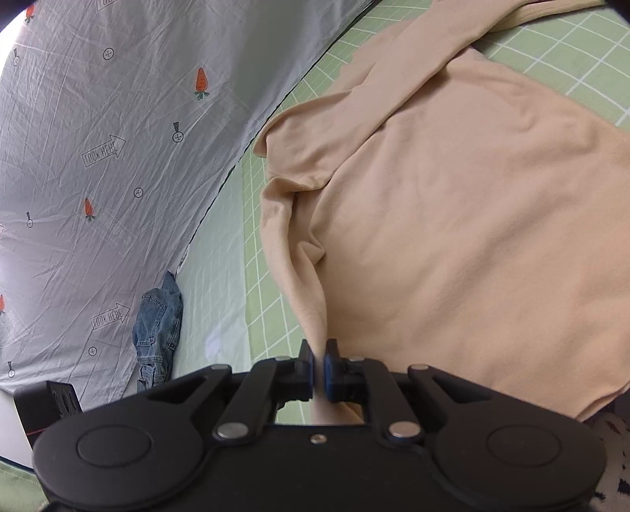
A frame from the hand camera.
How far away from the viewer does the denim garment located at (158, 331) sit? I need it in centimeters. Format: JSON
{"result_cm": 55}
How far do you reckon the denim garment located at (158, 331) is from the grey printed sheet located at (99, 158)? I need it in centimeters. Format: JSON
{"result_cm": 46}
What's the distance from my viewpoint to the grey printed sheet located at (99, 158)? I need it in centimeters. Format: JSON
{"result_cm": 53}
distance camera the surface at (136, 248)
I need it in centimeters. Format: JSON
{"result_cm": 72}
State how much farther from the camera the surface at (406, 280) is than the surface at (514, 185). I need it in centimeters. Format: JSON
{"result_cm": 4}
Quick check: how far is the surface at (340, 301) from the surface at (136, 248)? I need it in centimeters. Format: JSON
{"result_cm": 74}
